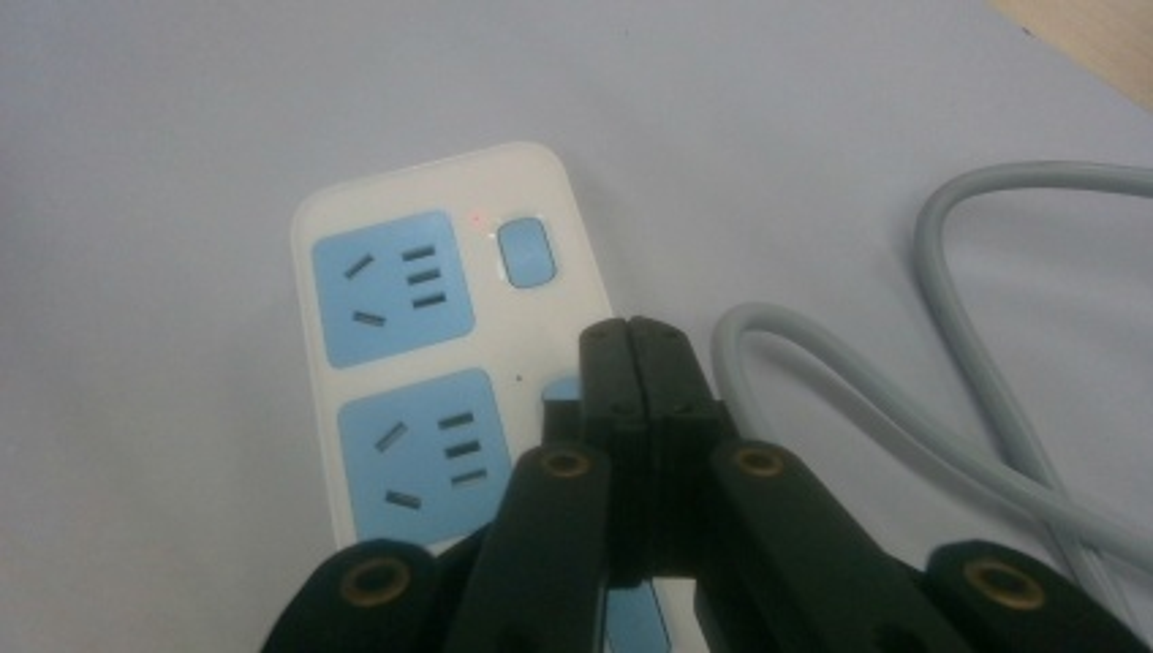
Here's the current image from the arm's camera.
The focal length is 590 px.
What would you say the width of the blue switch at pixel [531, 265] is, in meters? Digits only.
0.011

